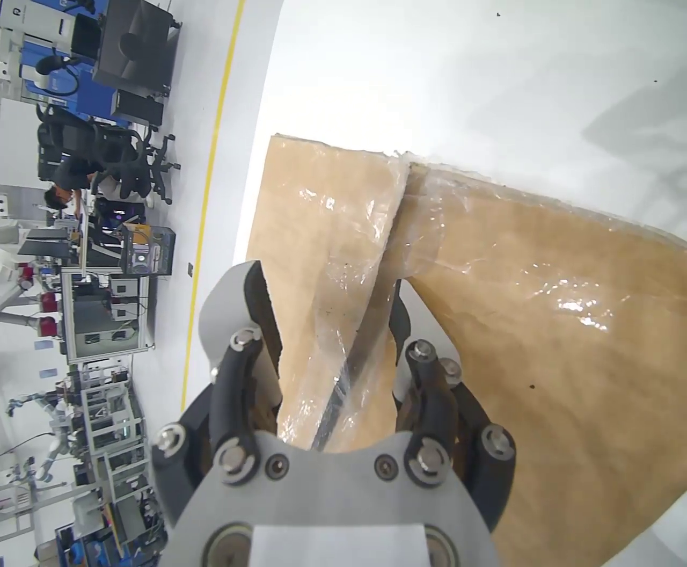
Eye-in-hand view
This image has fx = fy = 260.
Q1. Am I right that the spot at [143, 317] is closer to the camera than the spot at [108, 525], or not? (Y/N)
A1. Y

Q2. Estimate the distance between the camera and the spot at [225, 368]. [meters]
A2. 0.08m

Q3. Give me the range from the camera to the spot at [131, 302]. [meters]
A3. 2.74m

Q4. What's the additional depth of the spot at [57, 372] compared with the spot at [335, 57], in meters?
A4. 3.36m

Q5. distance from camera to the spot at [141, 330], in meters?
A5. 2.93m

